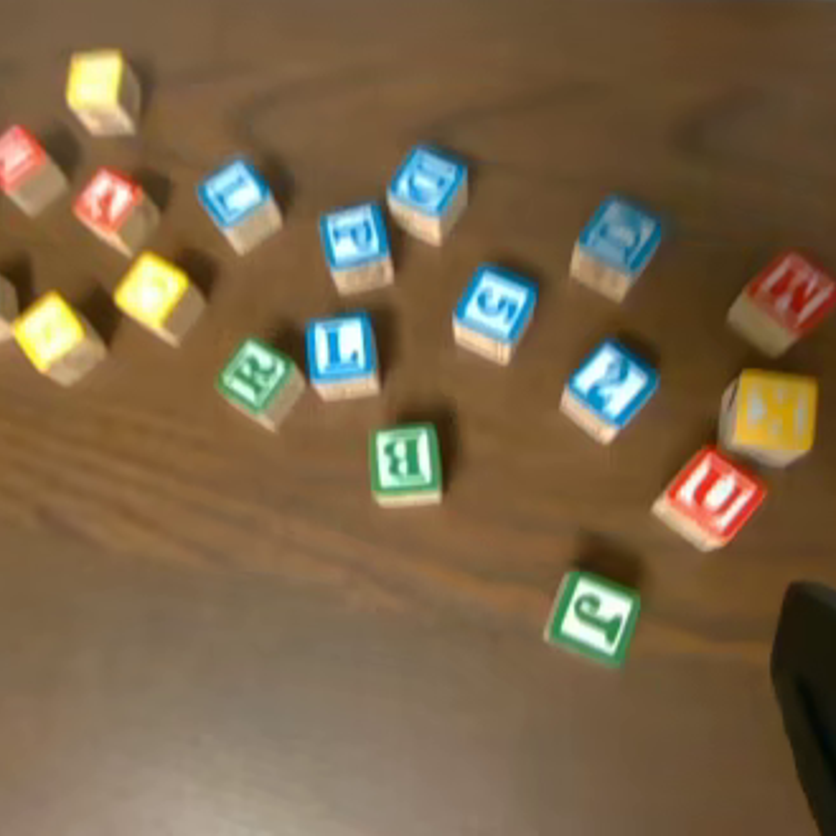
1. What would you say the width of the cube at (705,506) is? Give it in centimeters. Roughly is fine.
3 cm
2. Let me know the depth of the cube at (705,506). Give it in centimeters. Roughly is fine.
34 cm
